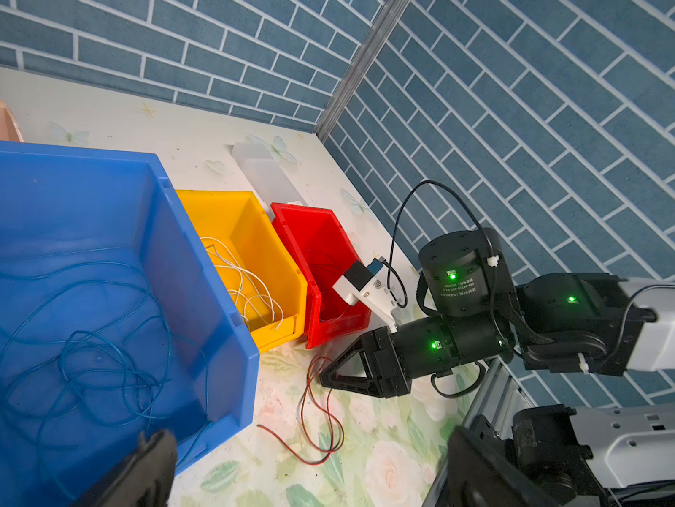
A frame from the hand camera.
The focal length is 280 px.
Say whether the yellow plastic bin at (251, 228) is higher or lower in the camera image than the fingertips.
The yellow plastic bin at (251, 228) is higher in the camera image.

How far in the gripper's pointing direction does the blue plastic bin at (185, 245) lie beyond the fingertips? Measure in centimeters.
Roughly 15.9 cm.

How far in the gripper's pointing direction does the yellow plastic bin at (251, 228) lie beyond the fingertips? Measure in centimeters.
Roughly 29.0 cm.

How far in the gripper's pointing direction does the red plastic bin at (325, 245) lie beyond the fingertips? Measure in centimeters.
Roughly 35.5 cm.

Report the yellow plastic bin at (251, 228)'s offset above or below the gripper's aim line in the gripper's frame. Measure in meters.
Move 0.033 m down.

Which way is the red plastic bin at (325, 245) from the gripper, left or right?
For the red plastic bin at (325, 245), it's right.

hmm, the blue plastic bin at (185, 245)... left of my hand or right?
Left, that's it.

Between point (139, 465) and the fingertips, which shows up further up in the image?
The fingertips are further up in the image.

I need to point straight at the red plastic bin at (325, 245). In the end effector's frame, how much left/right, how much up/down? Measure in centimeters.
Move 2.6 cm to the right and 8.1 cm down.

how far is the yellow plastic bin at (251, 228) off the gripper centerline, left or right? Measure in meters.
I'd say 0.076 m to the left.

